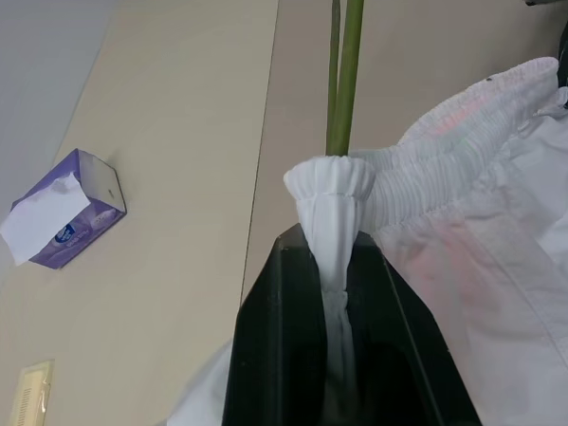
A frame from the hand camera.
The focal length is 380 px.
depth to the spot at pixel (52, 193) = 0.42 m
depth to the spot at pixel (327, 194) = 0.08 m
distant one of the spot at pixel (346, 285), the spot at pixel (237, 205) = The spot at pixel (237, 205)
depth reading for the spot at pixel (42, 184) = 0.44 m
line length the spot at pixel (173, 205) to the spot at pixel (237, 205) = 0.09 m
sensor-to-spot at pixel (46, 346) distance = 0.41 m
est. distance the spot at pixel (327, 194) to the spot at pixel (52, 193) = 0.44 m
